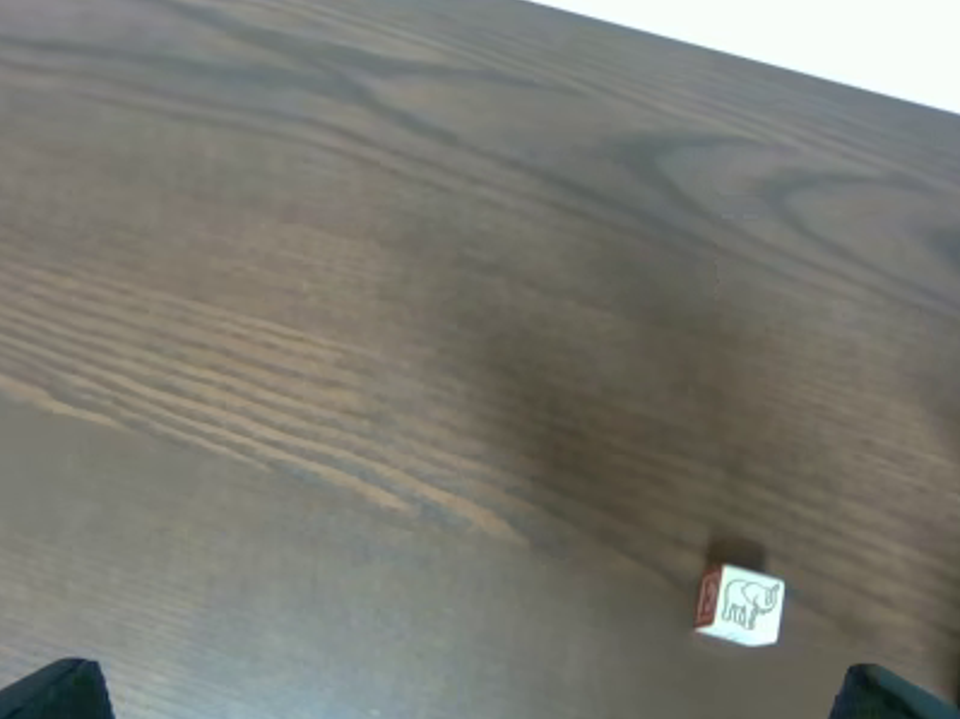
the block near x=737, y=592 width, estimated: 37 millimetres
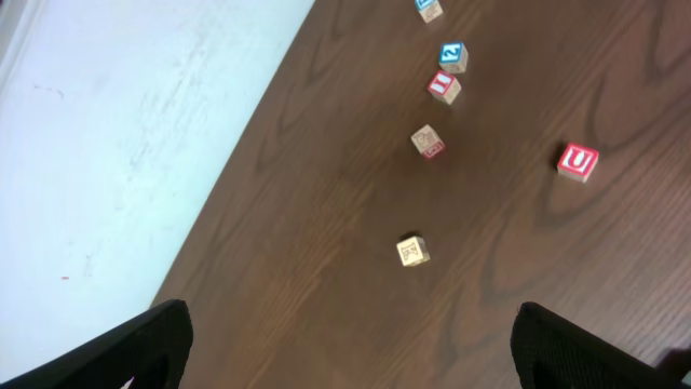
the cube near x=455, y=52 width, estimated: 39 millimetres
